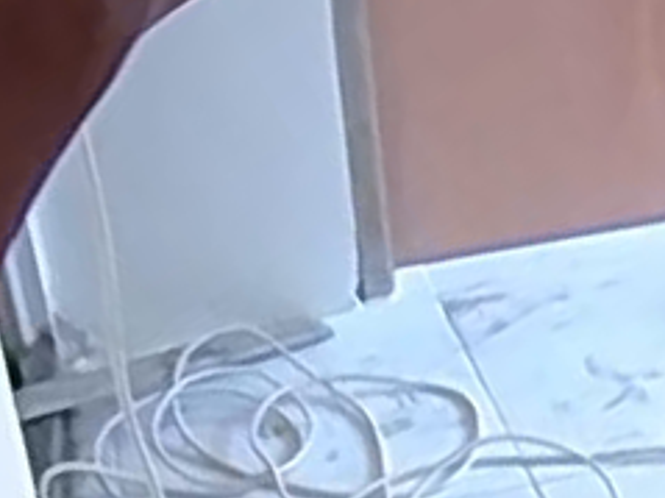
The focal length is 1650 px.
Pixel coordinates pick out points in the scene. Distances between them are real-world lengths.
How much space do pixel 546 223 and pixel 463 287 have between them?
200mm

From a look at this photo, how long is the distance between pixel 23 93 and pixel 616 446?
1899 mm

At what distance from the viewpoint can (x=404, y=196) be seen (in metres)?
2.545

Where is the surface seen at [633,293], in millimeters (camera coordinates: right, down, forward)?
(457, 68, 2488)

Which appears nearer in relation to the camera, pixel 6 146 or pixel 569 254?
pixel 6 146

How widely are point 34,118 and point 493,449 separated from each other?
1.881m

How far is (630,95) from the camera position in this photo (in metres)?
2.630

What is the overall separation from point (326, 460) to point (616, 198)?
0.789 m

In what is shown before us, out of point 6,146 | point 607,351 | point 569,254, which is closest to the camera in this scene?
point 6,146

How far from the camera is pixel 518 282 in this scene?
2586 millimetres

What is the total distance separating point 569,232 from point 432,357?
1.446 feet

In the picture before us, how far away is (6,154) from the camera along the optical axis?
0.308 meters

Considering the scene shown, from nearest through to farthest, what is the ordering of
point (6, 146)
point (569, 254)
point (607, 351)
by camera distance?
point (6, 146), point (607, 351), point (569, 254)

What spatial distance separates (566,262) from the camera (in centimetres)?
263.0

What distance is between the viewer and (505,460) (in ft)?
6.985

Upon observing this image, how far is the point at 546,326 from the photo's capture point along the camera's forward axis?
244.9 centimetres

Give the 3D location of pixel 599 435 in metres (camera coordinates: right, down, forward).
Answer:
(0.355, 0.248, 2.178)

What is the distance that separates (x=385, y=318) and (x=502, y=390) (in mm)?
268

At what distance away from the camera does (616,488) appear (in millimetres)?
2040

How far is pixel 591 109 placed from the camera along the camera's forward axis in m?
2.618

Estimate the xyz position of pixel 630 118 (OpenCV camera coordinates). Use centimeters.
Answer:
(48.0, -21.1, 264.5)
